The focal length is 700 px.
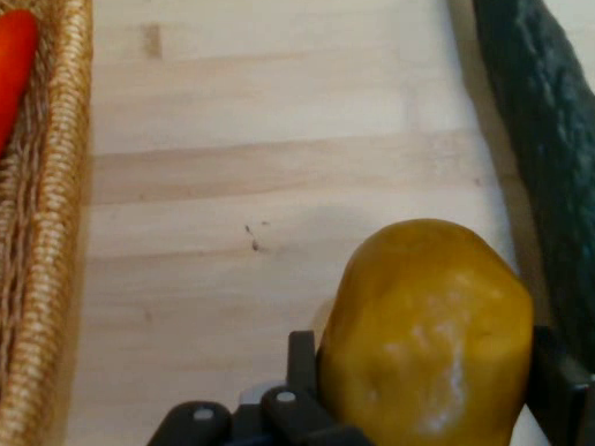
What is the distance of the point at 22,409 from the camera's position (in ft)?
0.60

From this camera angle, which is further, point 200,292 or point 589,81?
point 589,81

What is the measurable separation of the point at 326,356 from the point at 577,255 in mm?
122

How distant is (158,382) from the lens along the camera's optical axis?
0.26 metres

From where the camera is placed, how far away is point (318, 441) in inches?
4.37

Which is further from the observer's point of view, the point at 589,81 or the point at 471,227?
the point at 589,81

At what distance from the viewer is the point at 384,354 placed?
0.15m

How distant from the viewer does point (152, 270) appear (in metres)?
0.28

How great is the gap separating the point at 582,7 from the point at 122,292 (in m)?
0.25

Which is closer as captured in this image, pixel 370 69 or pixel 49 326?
pixel 49 326

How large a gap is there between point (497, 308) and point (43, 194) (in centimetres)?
13.2

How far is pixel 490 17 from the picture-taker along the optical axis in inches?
11.83

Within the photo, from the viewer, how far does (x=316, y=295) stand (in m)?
0.27

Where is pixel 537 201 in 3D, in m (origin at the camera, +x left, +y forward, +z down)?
(-0.091, 0.267, -0.008)

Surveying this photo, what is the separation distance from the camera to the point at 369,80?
1.041 feet

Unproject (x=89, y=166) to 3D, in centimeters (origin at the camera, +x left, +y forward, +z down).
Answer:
(8.9, 29.8, -2.4)

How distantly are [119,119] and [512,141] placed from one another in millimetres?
168

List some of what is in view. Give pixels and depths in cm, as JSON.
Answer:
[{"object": "board", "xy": [265, 197], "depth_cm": 29.0}, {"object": "potato", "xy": [429, 357], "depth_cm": 15.0}, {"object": "cucumber", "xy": [573, 174], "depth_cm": 25.7}]
